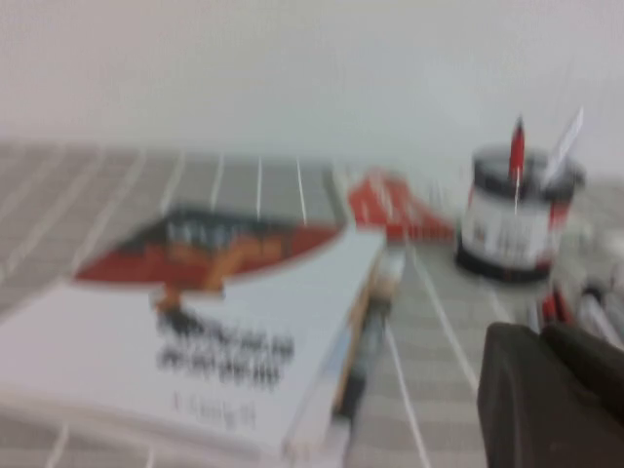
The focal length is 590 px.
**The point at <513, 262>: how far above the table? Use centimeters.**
2.1cm

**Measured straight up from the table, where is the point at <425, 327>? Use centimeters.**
0.0cm

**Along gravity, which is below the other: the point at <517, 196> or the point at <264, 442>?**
the point at <264, 442>

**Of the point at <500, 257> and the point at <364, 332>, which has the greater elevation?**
the point at <500, 257>

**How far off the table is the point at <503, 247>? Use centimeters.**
3.3cm

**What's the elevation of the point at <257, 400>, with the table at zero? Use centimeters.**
1.8cm

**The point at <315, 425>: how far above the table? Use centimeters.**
1.8cm

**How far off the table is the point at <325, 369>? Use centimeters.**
1.9cm

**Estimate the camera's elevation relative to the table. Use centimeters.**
23.8cm

